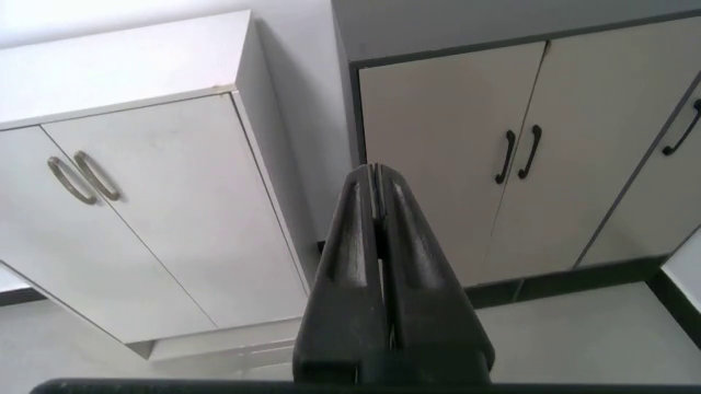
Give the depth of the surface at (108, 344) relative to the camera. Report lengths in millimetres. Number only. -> 939
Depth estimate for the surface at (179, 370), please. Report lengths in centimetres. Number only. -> 89.3
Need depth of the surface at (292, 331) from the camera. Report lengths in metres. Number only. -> 0.930
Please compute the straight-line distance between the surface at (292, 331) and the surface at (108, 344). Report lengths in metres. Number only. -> 0.490
